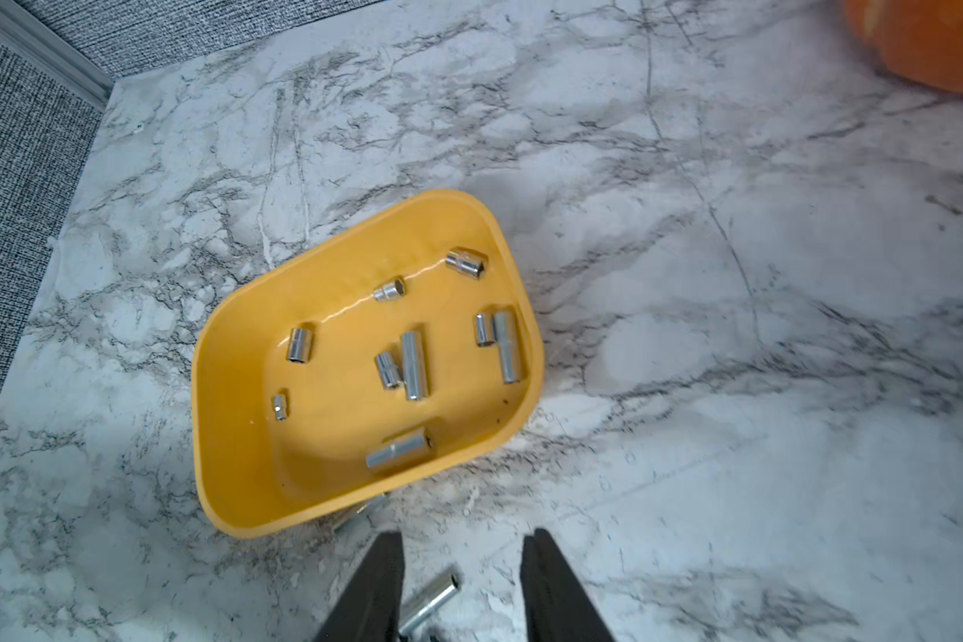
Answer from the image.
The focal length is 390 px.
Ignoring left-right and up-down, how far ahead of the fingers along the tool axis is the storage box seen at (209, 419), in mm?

161

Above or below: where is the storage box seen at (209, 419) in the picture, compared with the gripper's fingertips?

above

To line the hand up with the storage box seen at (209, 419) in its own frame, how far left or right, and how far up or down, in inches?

7.3 to the left; 3.4 down

